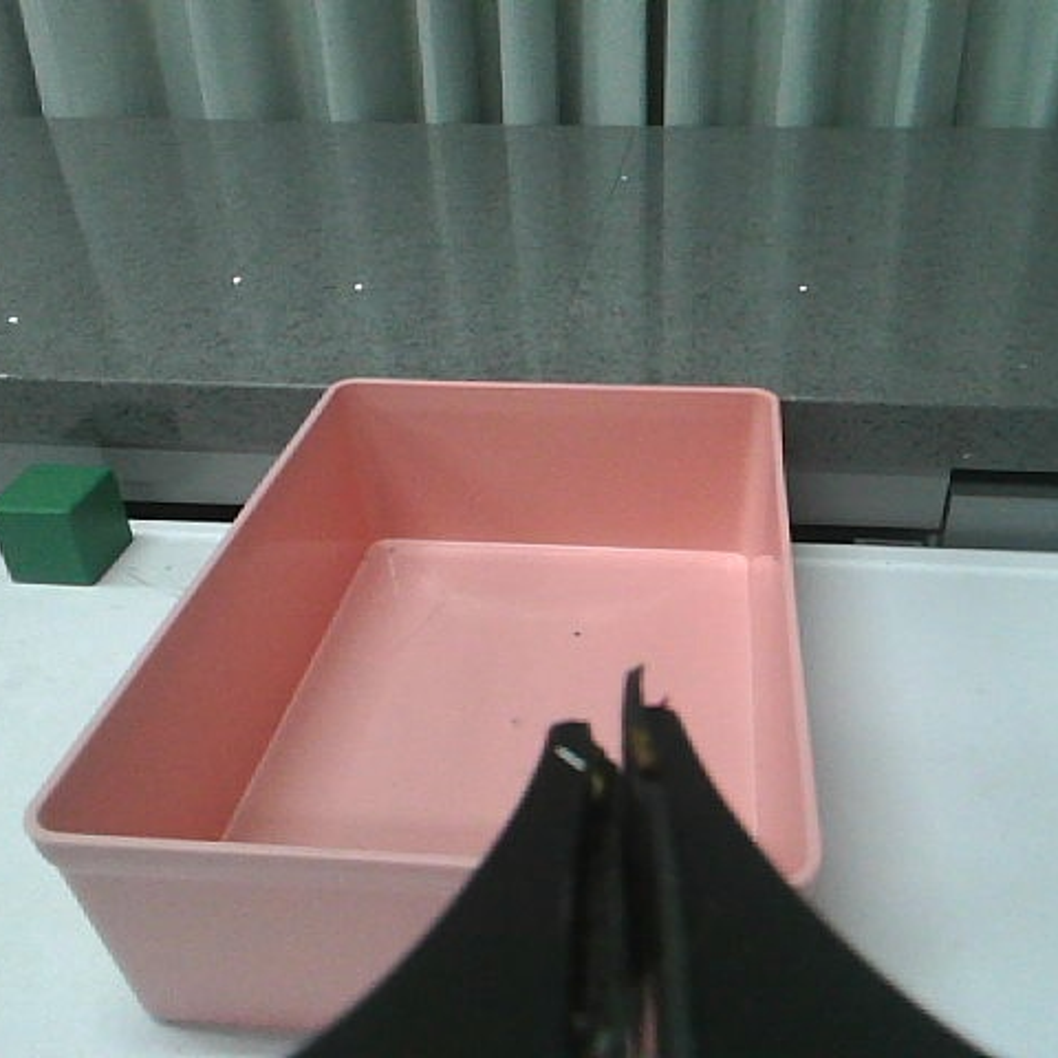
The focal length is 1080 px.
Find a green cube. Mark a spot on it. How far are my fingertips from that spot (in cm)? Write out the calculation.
Where the fingertips would meet: at (624, 801), depth ~ 11.7 cm
Green cube: at (58, 519), depth ~ 58.2 cm
Ahead = object depth - fingertip depth = 58.2 - 11.7 = 46.5 cm
Right of the fingertips ~ -29.0 cm
Down from the fingertips ~ -2.4 cm
Distance = sqrt(ahead**2 + right**2 + down**2) = sqrt(46.5**2 + (-29.0)**2 + (-2.4)**2) = 54.9 cm
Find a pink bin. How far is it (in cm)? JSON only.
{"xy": [444, 578], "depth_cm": 59.7}
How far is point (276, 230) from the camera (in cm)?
83.6
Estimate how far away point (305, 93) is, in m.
1.18
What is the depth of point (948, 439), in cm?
58.3
